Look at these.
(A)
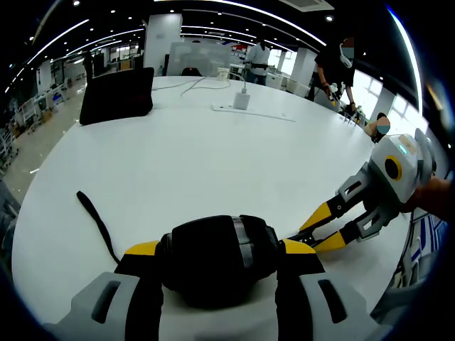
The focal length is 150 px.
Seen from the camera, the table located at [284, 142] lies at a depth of 0.345 m.
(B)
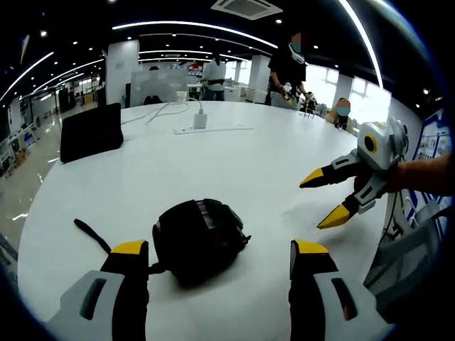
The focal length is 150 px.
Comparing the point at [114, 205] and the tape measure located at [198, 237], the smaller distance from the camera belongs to the tape measure located at [198, 237].
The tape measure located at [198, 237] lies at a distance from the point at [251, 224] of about 0.133 m.
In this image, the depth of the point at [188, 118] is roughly 0.610 m.
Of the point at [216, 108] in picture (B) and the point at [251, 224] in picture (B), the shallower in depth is the point at [251, 224] in picture (B).
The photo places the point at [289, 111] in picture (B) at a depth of 1.278 m.
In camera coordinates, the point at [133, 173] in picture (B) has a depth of 0.280 m.
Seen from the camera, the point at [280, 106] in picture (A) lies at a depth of 0.583 m.
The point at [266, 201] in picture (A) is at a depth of 0.209 m.
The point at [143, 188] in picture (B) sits 0.251 m from the camera.
